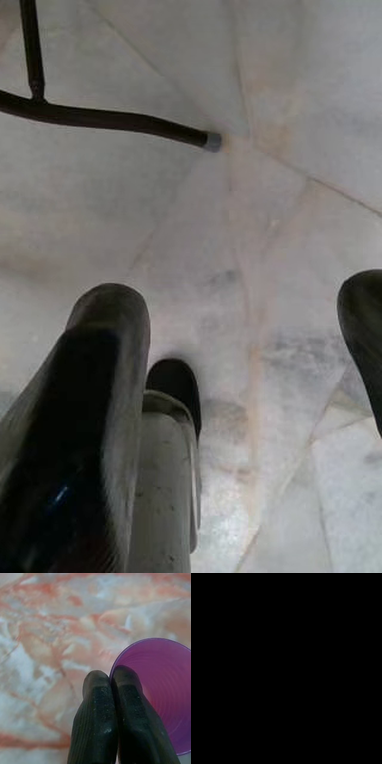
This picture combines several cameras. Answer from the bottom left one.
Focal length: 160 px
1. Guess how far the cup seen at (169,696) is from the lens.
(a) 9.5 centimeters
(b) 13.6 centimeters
b
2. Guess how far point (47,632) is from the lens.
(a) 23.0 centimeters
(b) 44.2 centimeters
a
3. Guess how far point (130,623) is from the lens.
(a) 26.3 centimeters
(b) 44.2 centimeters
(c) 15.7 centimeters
a
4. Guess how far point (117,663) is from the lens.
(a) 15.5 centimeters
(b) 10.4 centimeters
b
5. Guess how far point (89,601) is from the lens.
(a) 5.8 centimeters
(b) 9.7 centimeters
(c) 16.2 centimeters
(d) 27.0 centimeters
d
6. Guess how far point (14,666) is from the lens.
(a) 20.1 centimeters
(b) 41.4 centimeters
a
